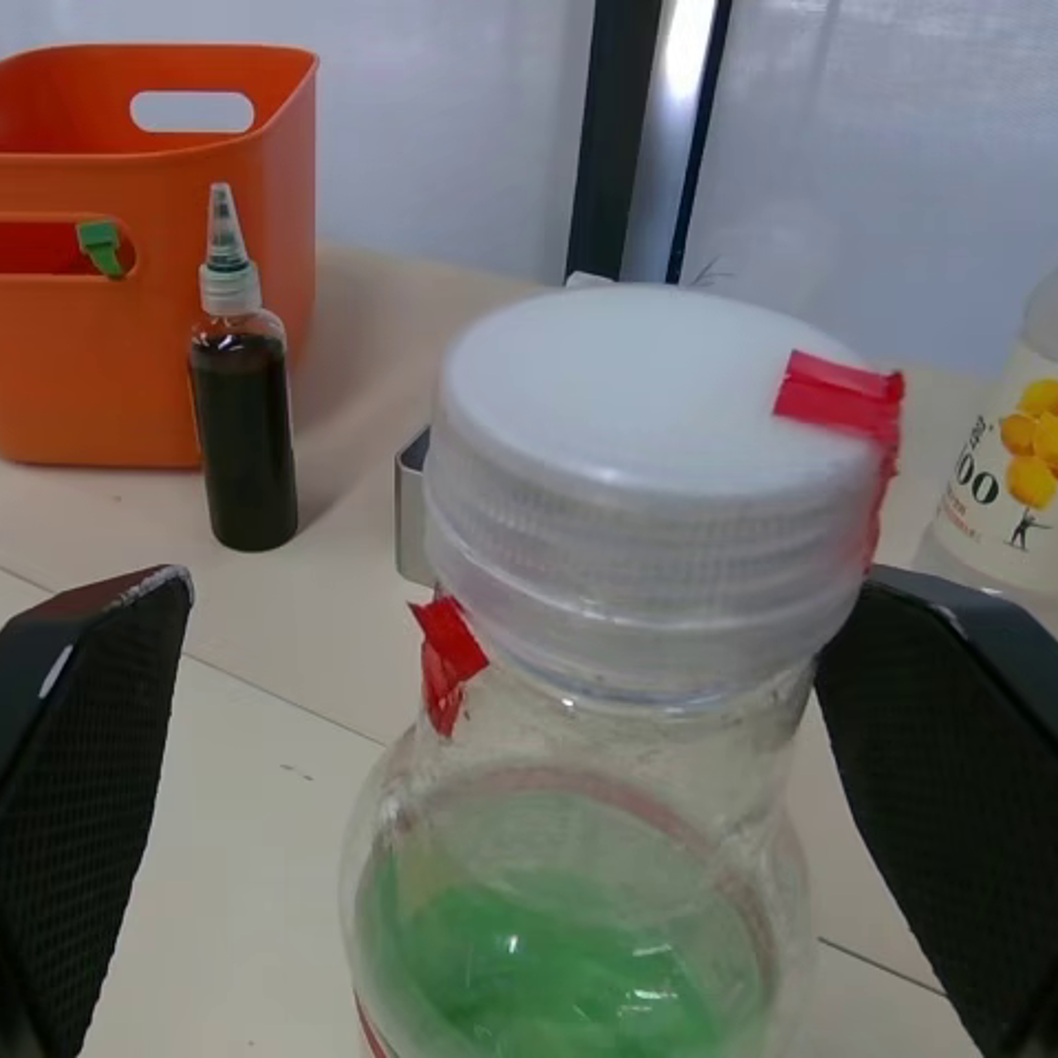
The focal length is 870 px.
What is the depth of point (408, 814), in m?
0.103
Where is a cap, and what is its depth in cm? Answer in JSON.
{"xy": [646, 534], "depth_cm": 6.0}
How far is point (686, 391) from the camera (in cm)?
6.8
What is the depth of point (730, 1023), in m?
0.099
